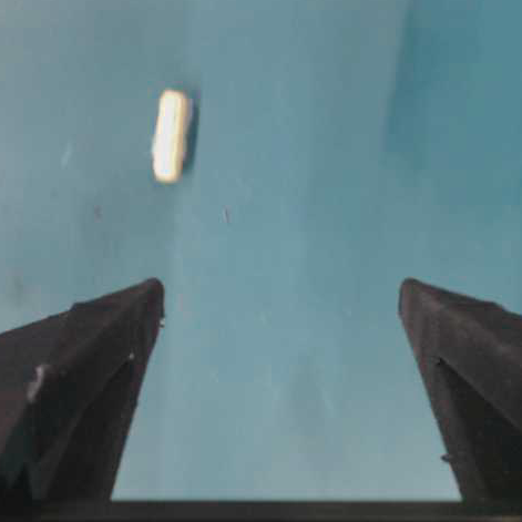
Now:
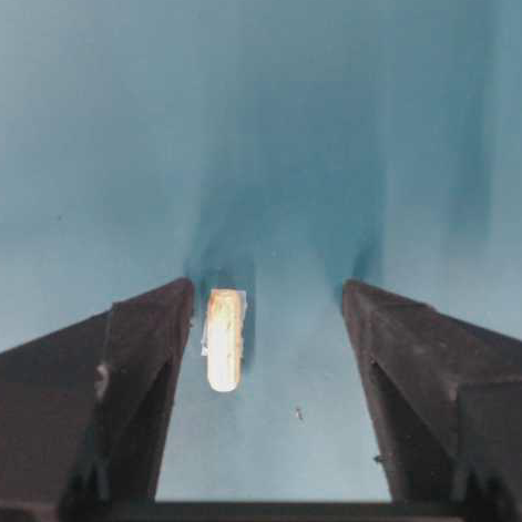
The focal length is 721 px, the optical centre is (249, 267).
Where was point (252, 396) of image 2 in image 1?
[182, 196]
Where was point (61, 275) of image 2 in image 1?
[43, 75]
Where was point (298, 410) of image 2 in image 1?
[219, 214]
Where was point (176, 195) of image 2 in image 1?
[140, 20]
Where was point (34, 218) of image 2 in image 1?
[30, 27]
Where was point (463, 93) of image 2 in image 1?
out of view
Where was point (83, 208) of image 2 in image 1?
[68, 23]
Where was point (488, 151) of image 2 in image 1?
[380, 9]
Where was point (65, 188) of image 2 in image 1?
[57, 6]
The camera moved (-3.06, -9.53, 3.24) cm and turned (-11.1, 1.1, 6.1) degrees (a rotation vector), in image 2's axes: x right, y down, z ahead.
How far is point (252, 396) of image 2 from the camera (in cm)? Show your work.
In image 1: (182, 196)
Lens distortion: small
Corrected for the turn = (182, 196) rotated by (11.1, -1.1, -6.1) degrees = (150, 59)
Parallax in y = 59 - 396 = -337 px
Pixels from centre = 59 - 267 = -208 px
Depth = (focal length * move down - pixels from centre * move ahead) / parallax = (721 * (-9.53) - (-208) * 3.24) / (-337) = (-6871.13 - (-673.92)) / (-337) = -6197.21 / (-337) = 18.4 cm
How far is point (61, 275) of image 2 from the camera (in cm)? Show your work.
In image 1: (43, 75)
Lens distortion: small
Corrected for the turn = (43, 75) rotated by (11.1, -1.1, -6.1) degrees = (-16, -60)
Parallax in y = -60 - 275 = -335 px
Pixels from centre = -60 - 267 = -327 px
Depth = (focal length * move down - pixels from centre * move ahead) / parallax = (721 * (-9.53) - (-327) * 3.24) / (-335) = (-6871.13 - (-1059.48)) / (-335) = -5811.65 / (-335) = 17.3 cm
